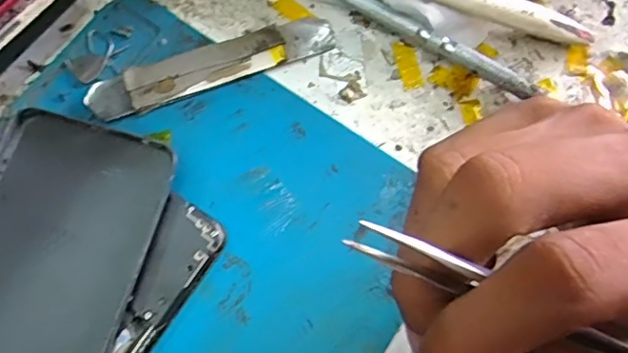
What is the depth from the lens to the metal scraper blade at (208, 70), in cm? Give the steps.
Opposite edges: (87, 107), (329, 27)
True size across the line of sight ≈ 12.0 cm
Size in the image = sqrt((329 - 87)^2 + (107 - 27)^2) = 255 px
Focal length ≈ 560 px
Depth = focal length * true size / size in the image = 560 * 12.0 / 255 = 26.4 cm
